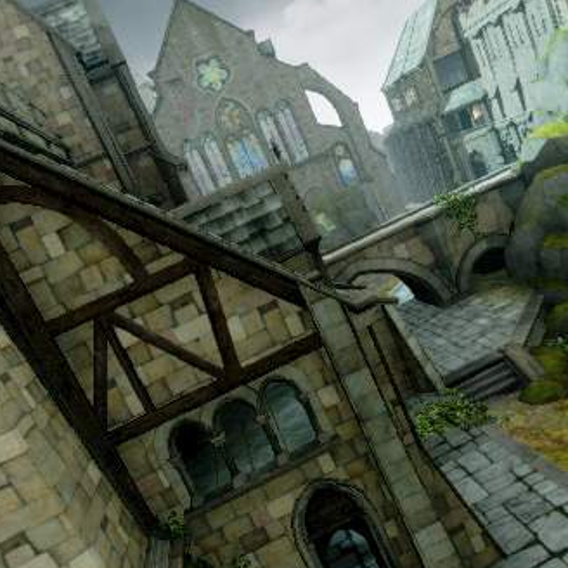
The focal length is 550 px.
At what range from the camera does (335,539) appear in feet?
50.1

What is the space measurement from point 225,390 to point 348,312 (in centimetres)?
287

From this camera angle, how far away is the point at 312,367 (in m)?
11.1

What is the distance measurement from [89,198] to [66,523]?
5441 millimetres

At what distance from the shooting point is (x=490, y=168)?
186ft

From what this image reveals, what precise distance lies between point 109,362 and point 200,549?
14.1 feet

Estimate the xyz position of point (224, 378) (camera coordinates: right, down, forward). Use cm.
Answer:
(-116, 187, 1078)

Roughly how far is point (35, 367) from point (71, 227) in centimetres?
260

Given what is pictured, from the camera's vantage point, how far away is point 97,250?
1026 centimetres

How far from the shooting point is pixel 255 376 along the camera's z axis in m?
10.9

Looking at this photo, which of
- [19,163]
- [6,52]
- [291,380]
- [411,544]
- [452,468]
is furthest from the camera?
[6,52]

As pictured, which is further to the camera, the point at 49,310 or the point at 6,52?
the point at 6,52

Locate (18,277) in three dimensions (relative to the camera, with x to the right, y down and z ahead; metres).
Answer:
(-4.73, -0.08, 9.98)

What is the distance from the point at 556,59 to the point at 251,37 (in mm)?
30743

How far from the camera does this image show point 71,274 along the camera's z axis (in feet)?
33.6

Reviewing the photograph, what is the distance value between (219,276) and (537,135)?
24.1 m

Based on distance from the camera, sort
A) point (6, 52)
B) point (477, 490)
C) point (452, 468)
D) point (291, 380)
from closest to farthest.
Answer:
point (291, 380)
point (477, 490)
point (452, 468)
point (6, 52)

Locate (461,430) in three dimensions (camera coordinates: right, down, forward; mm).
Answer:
(5781, 4794, 17748)

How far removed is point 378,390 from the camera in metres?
11.1

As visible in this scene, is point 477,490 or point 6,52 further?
point 6,52

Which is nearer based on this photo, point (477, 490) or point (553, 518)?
point (553, 518)

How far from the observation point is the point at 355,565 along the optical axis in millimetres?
13933

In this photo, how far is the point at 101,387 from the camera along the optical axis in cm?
1051
